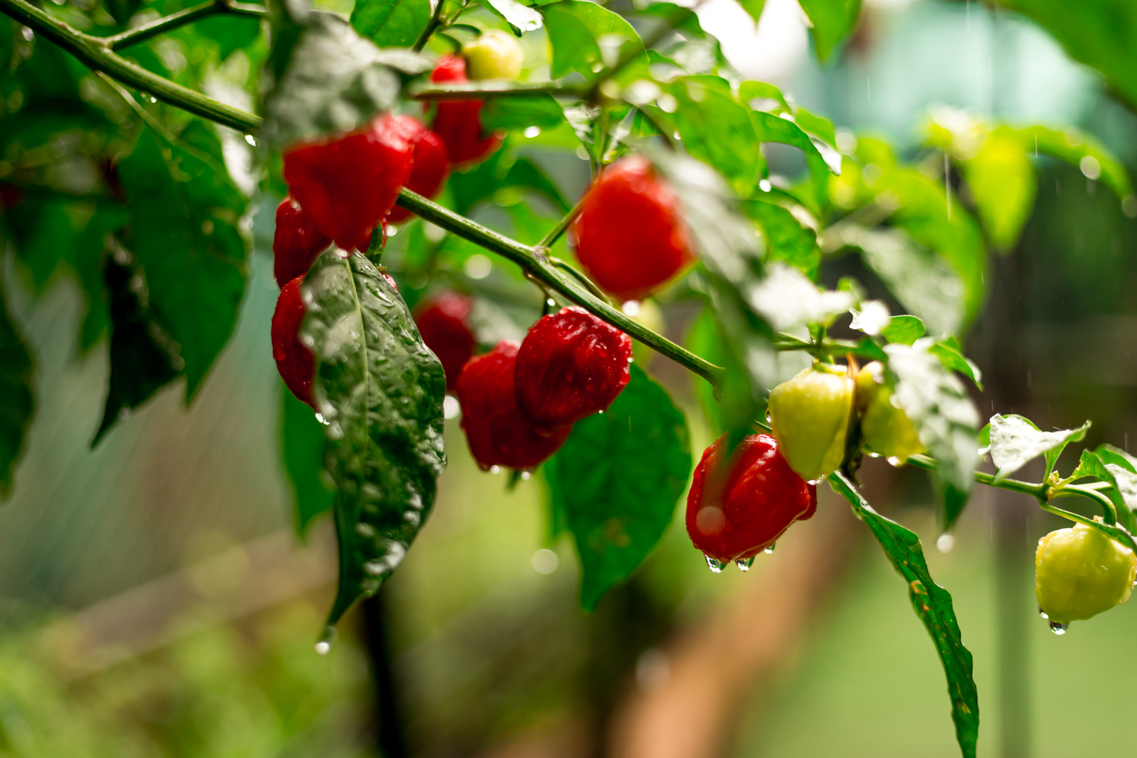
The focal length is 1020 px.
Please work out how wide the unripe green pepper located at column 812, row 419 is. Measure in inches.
0.8 inches
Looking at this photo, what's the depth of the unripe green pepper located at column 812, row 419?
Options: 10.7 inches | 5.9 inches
10.7 inches
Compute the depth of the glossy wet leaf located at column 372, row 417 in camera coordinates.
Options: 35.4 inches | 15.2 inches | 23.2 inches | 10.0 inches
10.0 inches
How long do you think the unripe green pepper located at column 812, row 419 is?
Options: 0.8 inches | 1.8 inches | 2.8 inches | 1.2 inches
1.2 inches
